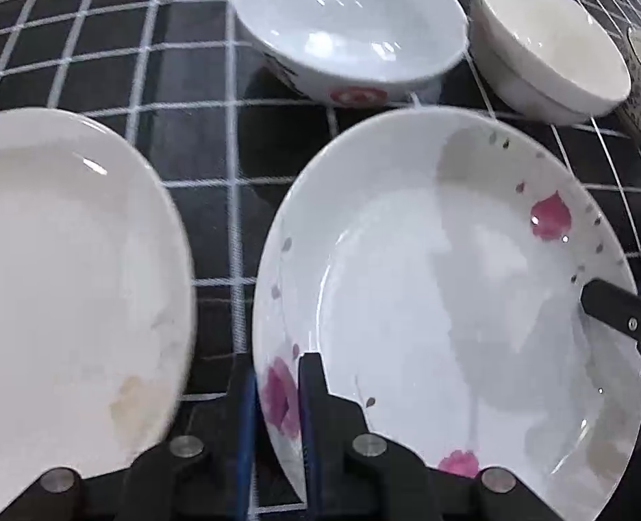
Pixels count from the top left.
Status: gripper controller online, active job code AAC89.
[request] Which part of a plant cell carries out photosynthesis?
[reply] The chloroplast
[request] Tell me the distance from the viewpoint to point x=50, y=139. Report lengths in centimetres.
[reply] 14.2
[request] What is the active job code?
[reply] The active job code is AAC89.
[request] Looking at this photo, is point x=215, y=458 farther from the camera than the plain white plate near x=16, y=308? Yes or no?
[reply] No
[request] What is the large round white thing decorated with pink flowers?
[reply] It is a plate.
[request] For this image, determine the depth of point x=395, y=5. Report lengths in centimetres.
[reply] 19.8
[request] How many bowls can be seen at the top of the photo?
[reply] There are two bowls.
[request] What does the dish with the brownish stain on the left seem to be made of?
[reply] It seems to be made of glazed ceramic.
